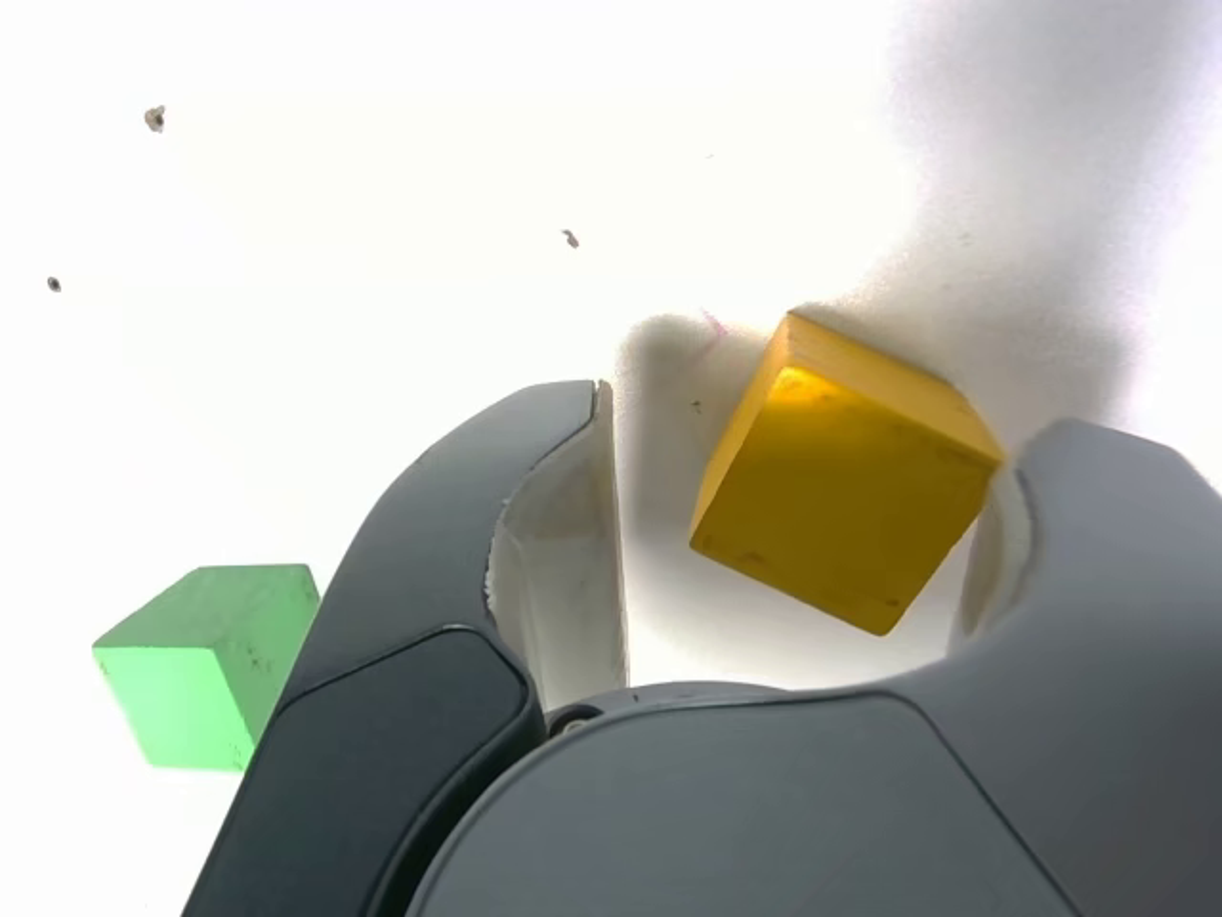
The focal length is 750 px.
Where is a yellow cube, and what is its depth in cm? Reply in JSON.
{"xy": [850, 467], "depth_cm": 11.7}
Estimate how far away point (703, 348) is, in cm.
15.4
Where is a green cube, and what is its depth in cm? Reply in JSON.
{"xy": [197, 663], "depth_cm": 18.0}
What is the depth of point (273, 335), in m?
0.176
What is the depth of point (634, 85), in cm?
13.7
